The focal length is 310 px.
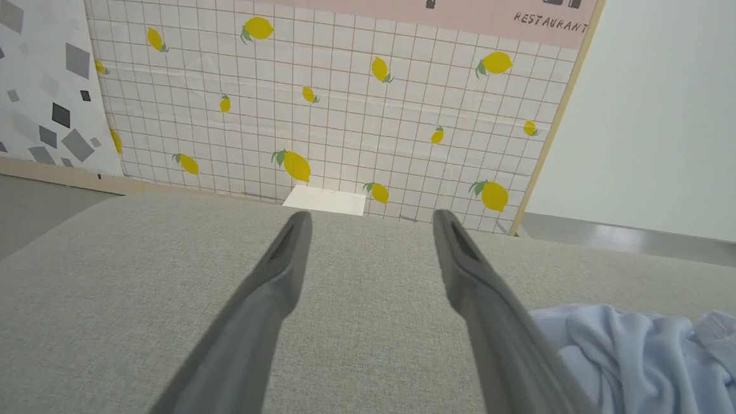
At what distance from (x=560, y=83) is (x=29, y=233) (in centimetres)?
147.0

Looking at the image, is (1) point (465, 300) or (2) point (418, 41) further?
(2) point (418, 41)

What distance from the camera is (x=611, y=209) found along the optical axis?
3.704ft

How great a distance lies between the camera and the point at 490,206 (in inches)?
37.38

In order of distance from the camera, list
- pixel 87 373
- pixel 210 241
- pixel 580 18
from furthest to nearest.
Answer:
pixel 580 18 > pixel 210 241 > pixel 87 373

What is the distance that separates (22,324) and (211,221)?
18.4 centimetres

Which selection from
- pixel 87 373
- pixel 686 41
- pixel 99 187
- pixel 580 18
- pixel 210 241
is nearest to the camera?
pixel 87 373

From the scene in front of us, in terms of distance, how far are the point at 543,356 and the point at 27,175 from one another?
154.7cm

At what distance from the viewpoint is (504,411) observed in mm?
63

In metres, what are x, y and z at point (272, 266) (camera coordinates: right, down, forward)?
(-0.026, 0.016, 0.084)

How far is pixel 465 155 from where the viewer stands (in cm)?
87.9

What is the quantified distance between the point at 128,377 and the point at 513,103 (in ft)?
2.927

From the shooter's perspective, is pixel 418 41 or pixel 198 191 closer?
pixel 418 41

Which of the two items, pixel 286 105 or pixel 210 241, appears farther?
pixel 286 105

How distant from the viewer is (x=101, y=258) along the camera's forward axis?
0.972ft

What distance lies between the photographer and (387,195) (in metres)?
0.956

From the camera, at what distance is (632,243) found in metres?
1.187

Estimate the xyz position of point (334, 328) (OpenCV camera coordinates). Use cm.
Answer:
(-2.7, 9.7, 25.2)

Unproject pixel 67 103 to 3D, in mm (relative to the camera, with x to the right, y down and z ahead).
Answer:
(-895, -307, 860)

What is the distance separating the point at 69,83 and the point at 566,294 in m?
1.262

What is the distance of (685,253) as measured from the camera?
3.870 ft

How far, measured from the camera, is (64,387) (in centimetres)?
18.6

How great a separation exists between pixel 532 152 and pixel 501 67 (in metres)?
0.251
